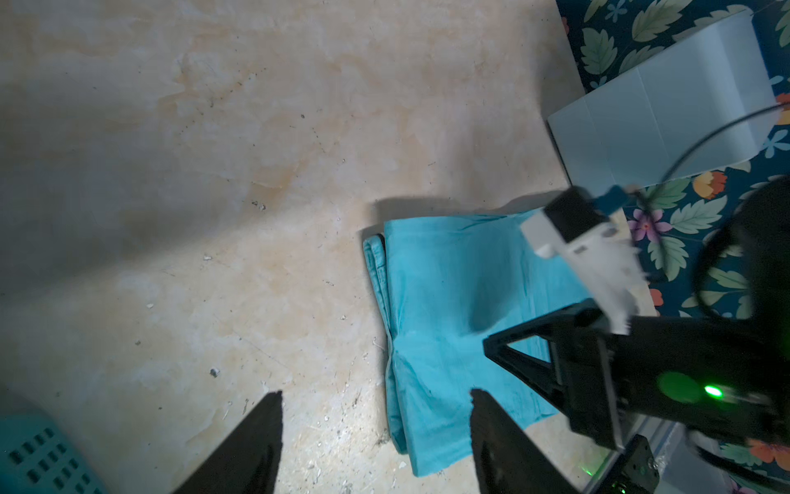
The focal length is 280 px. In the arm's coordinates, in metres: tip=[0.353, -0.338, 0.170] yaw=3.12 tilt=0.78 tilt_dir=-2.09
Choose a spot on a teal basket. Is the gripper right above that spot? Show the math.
Teal basket: pixel (64, 474)
Going straight down, the gripper lands at: (306, 346)
Error right in the image ≈ -0.134 m
Error up in the image ≈ -0.058 m
Image right, in the arm's axes = (cos(yaw), sin(yaw)) = (cos(3.12), sin(3.12)) = (-1.000, 0.022)
Image up, in the arm's axes = (-sin(yaw), cos(yaw)) = (-0.022, -1.000)
Move = error right · image right + error up · image up = -0.134 · (-1.000, 0.022) + (-0.058) · (-0.022, -1.000) = (0.135, 0.055) m
Target = tip + move = (0.353, -0.338) + (0.135, 0.055) = (0.488, -0.283) m
Distance to move = √(0.135² + 0.055²) = 0.146 m
Lined up (within 0.02 m)? 0.146 ≥ 0.02, so no
